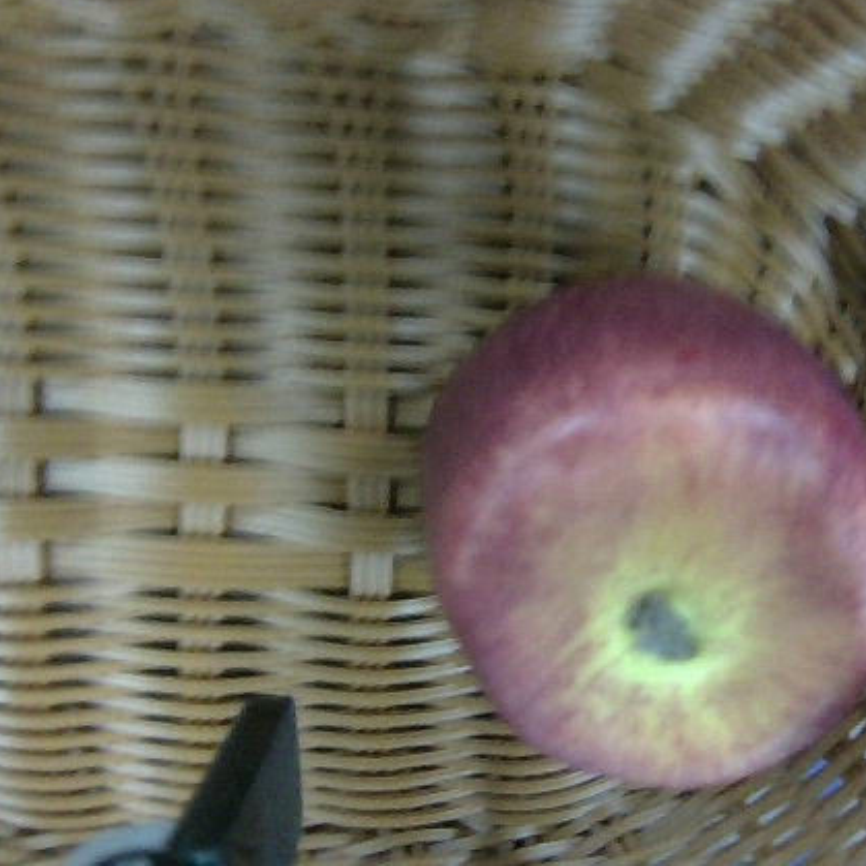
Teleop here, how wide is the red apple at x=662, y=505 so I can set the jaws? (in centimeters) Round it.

Approximately 8 centimeters

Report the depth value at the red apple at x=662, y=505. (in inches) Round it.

Approximately 6 inches

